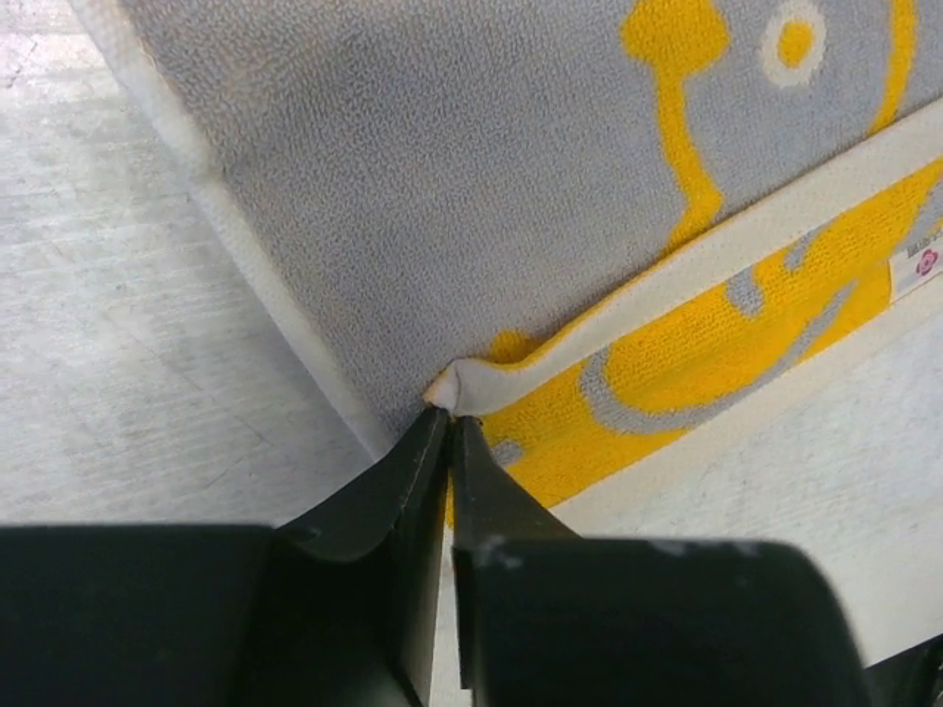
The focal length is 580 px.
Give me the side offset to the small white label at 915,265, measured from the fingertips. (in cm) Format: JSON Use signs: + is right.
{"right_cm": 15.5}
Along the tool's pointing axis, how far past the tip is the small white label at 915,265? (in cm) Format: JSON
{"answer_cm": 6.8}
